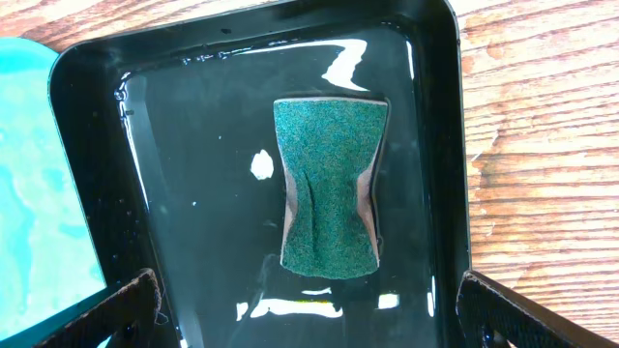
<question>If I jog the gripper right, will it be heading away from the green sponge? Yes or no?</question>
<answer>no</answer>
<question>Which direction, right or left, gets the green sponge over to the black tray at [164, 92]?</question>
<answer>left</answer>
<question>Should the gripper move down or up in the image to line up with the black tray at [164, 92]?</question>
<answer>up</answer>
